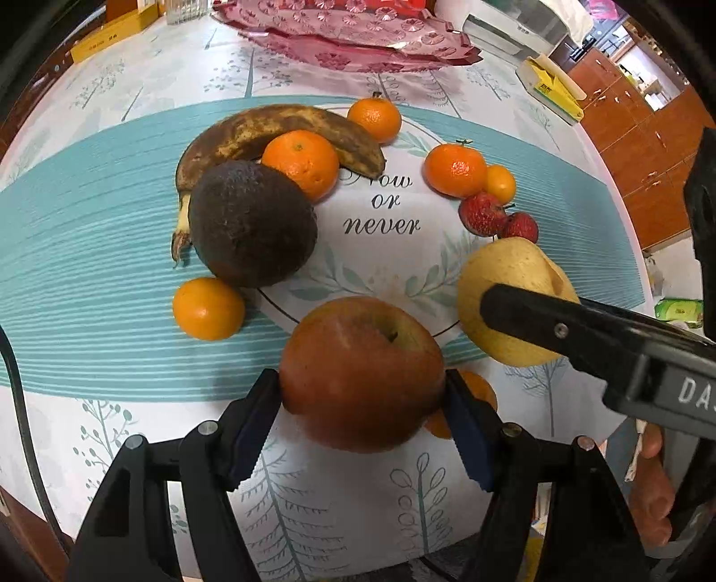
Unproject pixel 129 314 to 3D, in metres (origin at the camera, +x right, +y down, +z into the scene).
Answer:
(-0.134, 0.007, 0.122)

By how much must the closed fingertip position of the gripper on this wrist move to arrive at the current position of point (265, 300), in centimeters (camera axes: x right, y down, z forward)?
(-4.9, -3.6, 1.3)

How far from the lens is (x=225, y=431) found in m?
0.071

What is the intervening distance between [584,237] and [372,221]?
26.6 centimetres

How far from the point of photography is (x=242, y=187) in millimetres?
103

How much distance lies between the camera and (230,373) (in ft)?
0.427

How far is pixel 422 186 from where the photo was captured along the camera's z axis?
18.6 cm

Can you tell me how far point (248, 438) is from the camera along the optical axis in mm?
73

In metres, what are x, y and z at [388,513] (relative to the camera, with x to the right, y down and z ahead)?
(0.019, 0.124, 0.128)

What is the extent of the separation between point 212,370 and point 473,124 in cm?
31.9

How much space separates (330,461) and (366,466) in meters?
0.020

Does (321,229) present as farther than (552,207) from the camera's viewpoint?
No

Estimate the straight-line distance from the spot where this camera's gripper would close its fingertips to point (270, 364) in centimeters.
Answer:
4.5

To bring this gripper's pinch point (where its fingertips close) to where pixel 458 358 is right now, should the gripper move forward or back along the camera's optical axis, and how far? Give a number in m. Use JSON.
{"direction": "forward", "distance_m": 0.030}

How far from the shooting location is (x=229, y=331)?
0.390 ft

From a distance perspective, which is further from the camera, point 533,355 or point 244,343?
point 244,343

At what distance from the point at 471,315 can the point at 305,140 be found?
12.8 centimetres

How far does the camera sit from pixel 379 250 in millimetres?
165

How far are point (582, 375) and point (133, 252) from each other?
0.369 m

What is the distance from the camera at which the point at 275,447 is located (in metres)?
0.126

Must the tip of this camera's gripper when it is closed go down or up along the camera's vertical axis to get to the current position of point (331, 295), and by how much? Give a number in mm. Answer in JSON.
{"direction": "up", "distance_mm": 39}

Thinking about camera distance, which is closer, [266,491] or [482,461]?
[482,461]

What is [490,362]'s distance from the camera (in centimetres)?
16.5

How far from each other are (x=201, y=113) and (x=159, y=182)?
0.078 m

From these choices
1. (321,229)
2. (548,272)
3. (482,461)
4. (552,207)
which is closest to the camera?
(482,461)

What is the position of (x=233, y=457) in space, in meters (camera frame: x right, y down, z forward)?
(-0.034, 0.043, 0.062)

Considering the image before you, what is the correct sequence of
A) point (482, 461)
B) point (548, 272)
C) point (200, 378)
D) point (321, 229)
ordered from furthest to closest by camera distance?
point (321, 229), point (200, 378), point (548, 272), point (482, 461)
